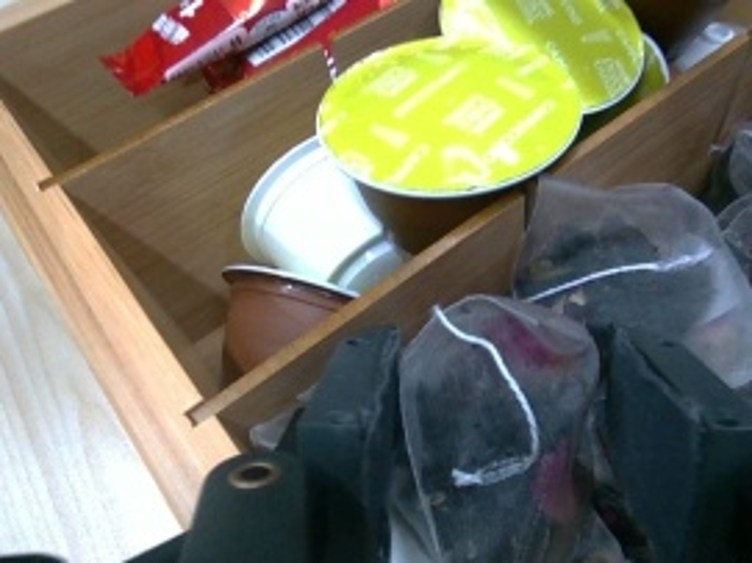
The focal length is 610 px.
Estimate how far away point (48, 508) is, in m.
0.166
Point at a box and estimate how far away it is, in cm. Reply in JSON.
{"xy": [120, 173], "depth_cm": 13.0}
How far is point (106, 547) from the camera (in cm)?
15.9
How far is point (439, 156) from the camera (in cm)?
11.1
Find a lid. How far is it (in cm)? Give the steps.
Position in the image: (450, 115)
Edges: (320, 117), (581, 117)
Apparent span = 581 - 320 = 261 px
Actual span ≈ 5.1 cm
Distance = focal length × actual span / apparent span = 610 × 5.1 / 261 = 11.9 cm
